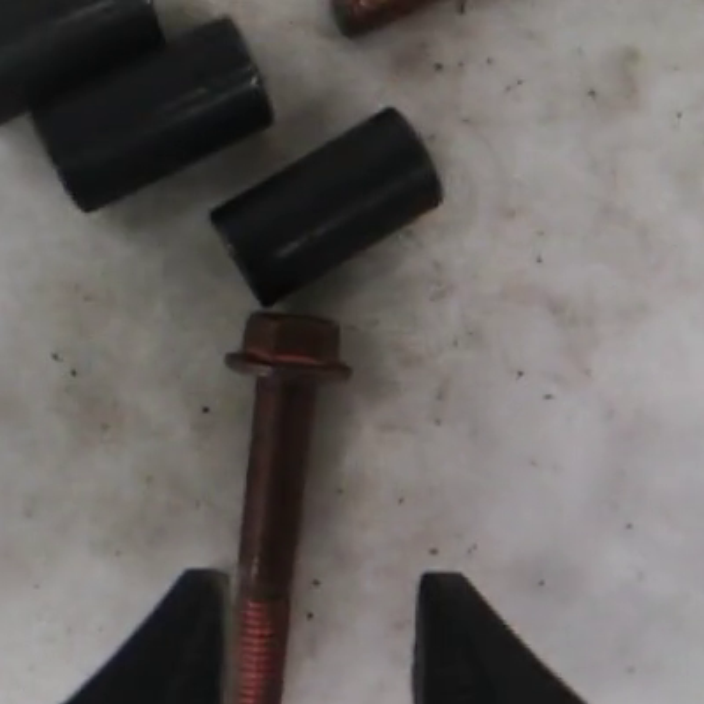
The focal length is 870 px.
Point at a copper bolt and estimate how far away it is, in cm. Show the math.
Pixel: (273, 548)
Edge pixels: (284, 675), (288, 314)
Size in pixels = √((288 − 284)² + (675 − 314)²) = 361 px
Actual size ≈ 6.2 cm
Distance from the camera = focal length × actual size / size in pixels = 870 × 6.2 / 361 = 14.9 cm
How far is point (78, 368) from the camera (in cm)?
14.4
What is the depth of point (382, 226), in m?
0.133
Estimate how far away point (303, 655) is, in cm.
15.0
